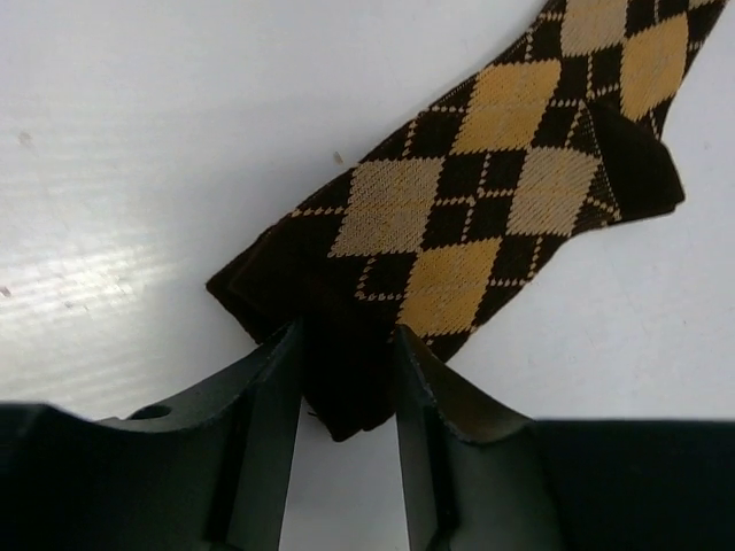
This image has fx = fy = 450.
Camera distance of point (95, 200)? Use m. Maybe 0.129 m.
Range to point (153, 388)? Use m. Estimated at 0.138 m.
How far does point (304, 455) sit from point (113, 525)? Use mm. About 117 mm, straight-line.
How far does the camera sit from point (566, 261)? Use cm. 18.6 cm.
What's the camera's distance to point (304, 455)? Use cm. Close to 15.6 cm.
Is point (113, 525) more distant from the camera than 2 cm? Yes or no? Yes.
